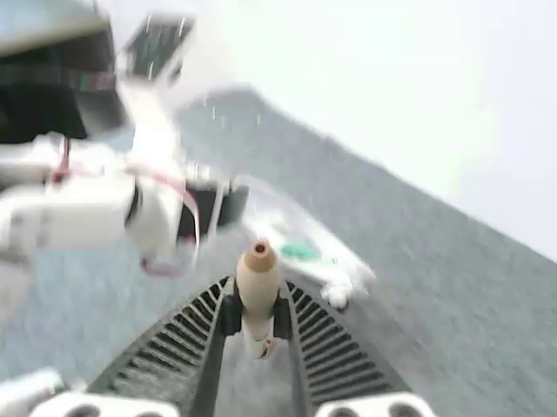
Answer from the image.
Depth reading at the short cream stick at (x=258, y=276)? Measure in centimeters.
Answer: 11.2cm
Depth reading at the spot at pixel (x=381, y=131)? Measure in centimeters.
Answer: 61.2cm
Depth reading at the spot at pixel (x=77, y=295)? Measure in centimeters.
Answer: 45.8cm
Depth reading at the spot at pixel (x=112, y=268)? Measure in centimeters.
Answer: 48.2cm
